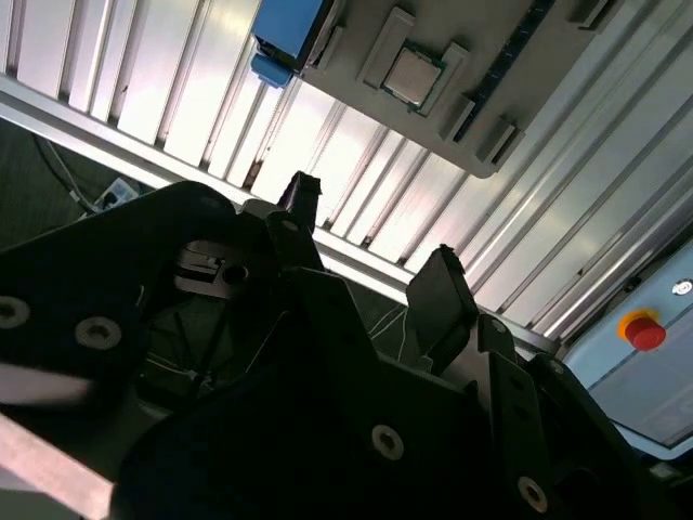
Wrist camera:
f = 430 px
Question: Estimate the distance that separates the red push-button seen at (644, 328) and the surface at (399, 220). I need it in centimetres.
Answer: ~24 cm.

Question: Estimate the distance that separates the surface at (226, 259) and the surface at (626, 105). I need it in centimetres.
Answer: ~37 cm.

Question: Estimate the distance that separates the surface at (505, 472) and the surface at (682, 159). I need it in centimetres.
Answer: ~40 cm.

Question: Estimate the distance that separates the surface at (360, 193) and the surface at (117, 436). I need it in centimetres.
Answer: ~33 cm.

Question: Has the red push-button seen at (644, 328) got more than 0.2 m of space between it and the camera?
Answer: Yes.

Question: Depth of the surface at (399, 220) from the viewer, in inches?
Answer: ~15 in.

